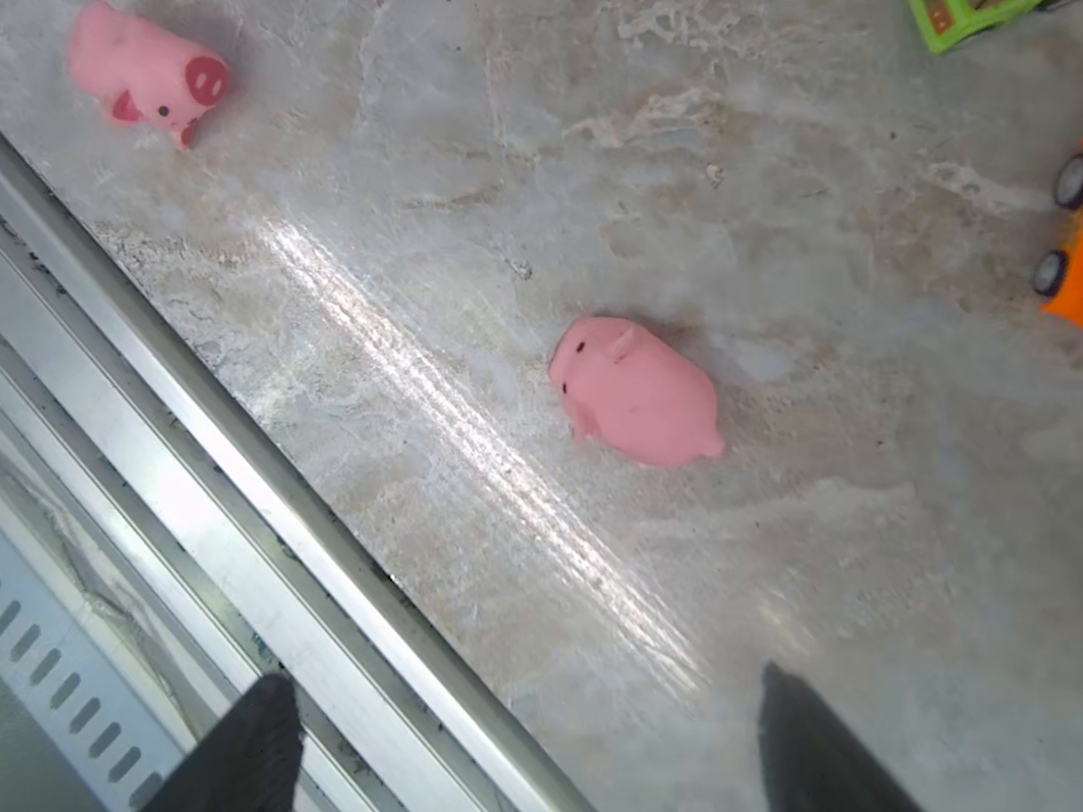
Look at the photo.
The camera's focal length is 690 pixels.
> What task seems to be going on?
Possibly picking up a toy pig.
> the pink pig at 635,394 how wide
2.9 cm
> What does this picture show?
Two pink toy pigs lie on a grey marbled surface beside metal rails, with parts of a green object and an orange wheeled toy at the edges and dark gripper fingers at the bottom.
> From end to end, how long is the pink pig at 635,394?
4.7 cm
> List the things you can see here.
Two pink toy pigs, part of an orange toy with wheels, part of a bright green object, silver metal rails, a slotted metal strip and two dark gripper fingers.
